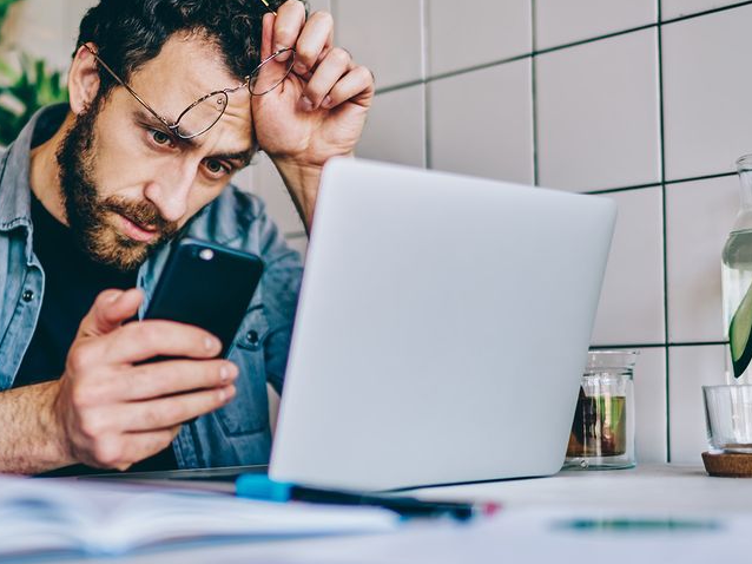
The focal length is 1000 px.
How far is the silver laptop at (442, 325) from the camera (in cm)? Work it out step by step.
Edges: (471, 177), (416, 489)
Physical size ~ 23.5 cm
Apparent size = sqrt((471 - 416)**2 + (489 - 177)**2) = 317 px
Distance = focal length * physical size / apparent size = 1000 * 23.5 / 317 = 74.1 cm
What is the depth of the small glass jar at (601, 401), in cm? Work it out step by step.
Edges: (604, 350), (601, 468)
Physical size ~ 13.2 cm
Apparent size = sqrt((604 - 601)**2 + (468 - 350)**2) = 118 px
Distance = focal length * physical size / apparent size = 1000 * 13.2 / 118 = 111.9 cm
